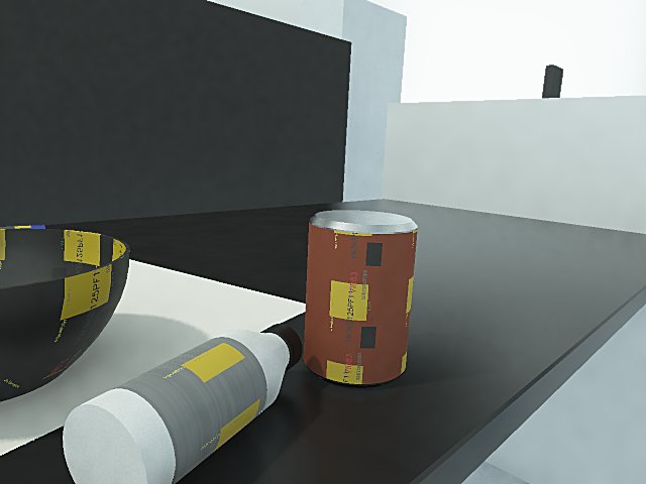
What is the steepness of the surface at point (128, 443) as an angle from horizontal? About 89 degrees.
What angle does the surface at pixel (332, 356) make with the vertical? About 0 degrees.
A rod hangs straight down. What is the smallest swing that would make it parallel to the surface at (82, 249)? About 9 degrees.
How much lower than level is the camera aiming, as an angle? About 11 degrees.
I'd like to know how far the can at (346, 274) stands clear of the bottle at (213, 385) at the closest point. About 0.5in.
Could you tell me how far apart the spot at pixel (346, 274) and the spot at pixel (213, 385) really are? About 4.3in.
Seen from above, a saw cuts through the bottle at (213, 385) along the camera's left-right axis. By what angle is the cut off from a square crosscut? About 27 degrees.
